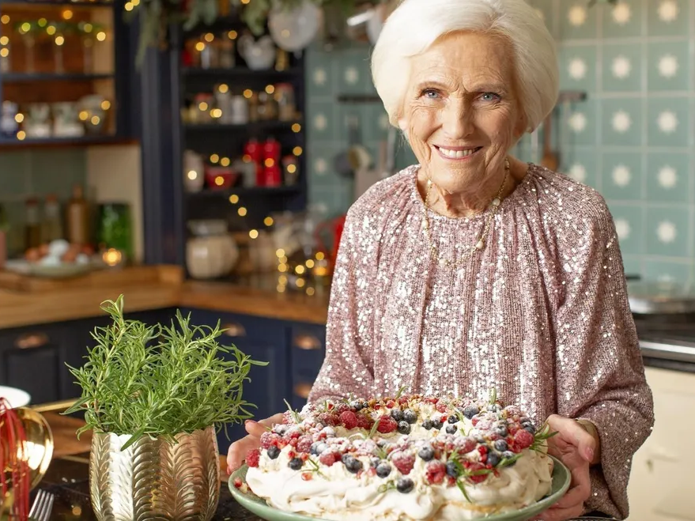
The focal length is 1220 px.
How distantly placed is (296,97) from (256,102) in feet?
0.63

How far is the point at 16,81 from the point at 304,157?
3.65 ft

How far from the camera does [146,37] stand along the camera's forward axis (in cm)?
405

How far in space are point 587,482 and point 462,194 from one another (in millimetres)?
431

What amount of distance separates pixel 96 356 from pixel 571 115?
258cm

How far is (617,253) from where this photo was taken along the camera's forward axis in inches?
63.0

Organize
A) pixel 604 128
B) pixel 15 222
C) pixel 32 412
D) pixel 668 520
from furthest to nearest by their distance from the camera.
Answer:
pixel 15 222 → pixel 604 128 → pixel 668 520 → pixel 32 412

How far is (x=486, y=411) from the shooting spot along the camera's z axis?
4.29ft

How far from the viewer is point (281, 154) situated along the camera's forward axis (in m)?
4.67

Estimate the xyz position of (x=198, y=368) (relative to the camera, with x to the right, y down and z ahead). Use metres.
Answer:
(-0.17, 0.12, 1.37)

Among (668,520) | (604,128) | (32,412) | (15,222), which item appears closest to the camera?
(32,412)

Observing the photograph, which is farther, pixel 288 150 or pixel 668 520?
pixel 288 150

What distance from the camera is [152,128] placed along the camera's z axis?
13.9 ft

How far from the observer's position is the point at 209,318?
402 cm

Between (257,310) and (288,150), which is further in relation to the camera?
(288,150)

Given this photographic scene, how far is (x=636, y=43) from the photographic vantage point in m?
3.54

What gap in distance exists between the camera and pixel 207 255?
422cm

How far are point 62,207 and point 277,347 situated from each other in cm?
120

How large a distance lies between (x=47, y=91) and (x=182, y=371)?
3163 millimetres

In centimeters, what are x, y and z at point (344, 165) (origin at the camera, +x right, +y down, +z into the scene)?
(-1, -34, 439)

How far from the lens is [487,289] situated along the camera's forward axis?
5.34 feet

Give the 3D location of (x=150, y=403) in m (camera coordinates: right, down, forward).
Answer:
(-0.22, 0.16, 1.36)
